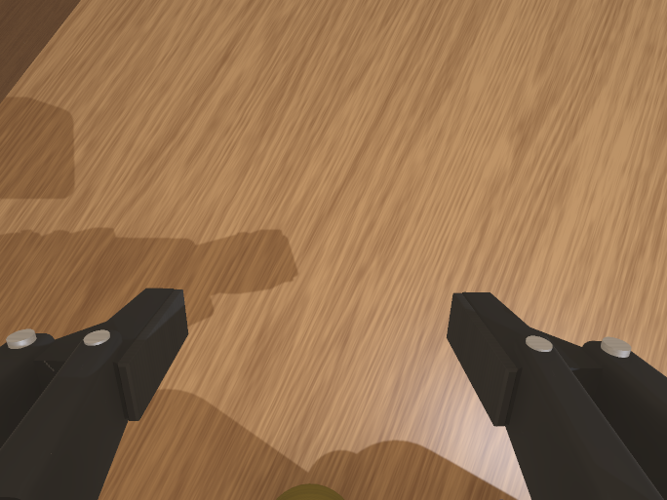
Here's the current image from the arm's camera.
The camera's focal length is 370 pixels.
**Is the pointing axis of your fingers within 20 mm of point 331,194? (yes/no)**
Yes.

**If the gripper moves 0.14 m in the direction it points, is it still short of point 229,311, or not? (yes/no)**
No.

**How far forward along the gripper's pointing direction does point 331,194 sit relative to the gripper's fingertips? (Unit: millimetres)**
128 mm.

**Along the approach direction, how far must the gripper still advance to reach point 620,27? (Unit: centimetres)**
19.6 cm.

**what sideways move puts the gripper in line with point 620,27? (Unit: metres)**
0.201 m to the right.

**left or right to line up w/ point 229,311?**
Left.

